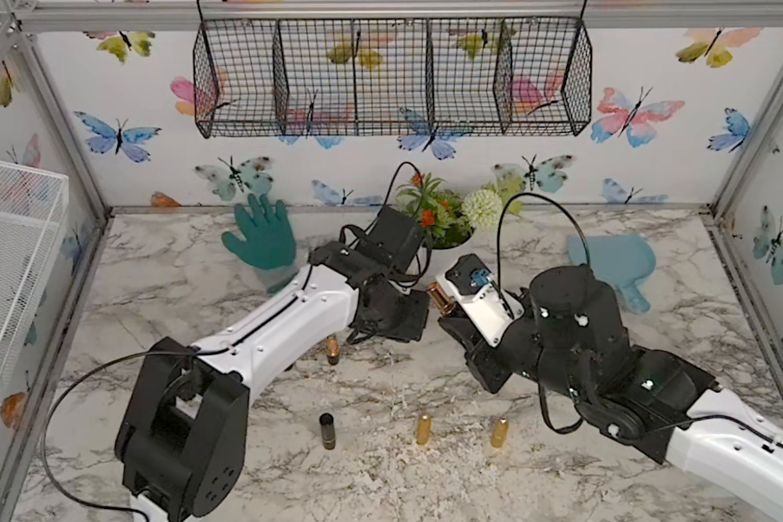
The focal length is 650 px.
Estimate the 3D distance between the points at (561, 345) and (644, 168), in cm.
74.2
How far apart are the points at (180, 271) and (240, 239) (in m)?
0.12
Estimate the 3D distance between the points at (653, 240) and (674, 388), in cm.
71.4
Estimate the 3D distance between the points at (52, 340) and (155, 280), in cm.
19.6
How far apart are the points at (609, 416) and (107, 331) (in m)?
0.83
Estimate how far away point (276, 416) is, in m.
0.97
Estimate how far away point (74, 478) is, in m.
0.91
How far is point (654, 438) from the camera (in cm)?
52.9
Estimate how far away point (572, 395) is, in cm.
59.6
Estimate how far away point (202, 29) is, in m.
0.94
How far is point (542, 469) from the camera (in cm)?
91.7
